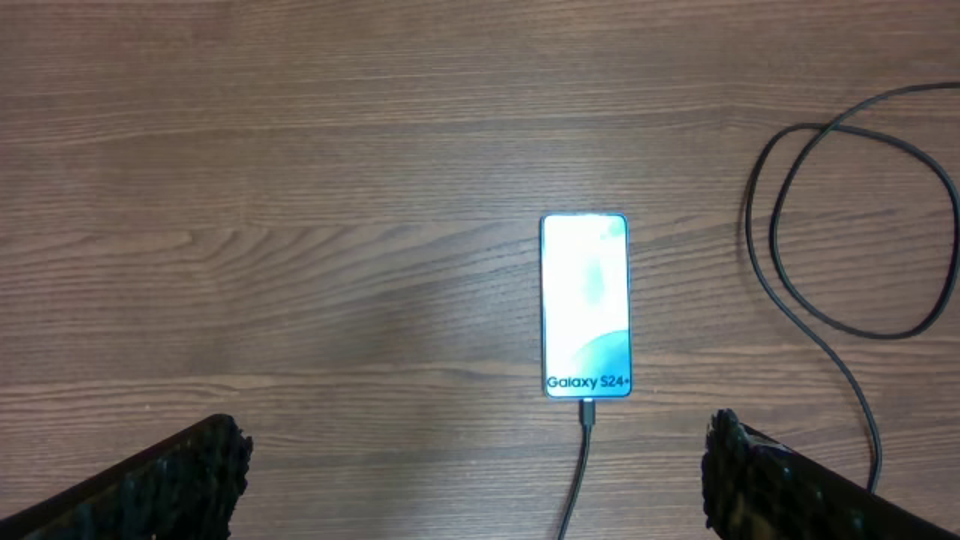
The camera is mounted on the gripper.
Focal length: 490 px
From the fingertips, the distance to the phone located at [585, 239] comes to 342 mm.
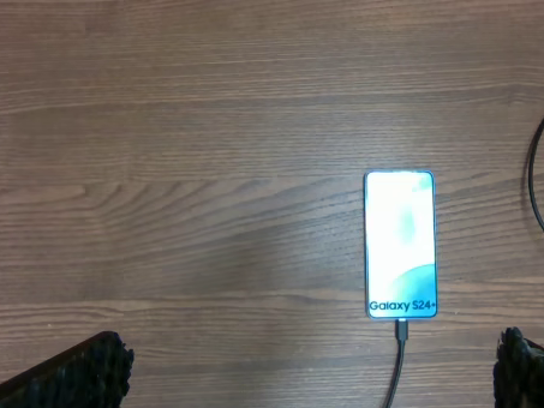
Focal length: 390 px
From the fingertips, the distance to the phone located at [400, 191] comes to 342 mm.
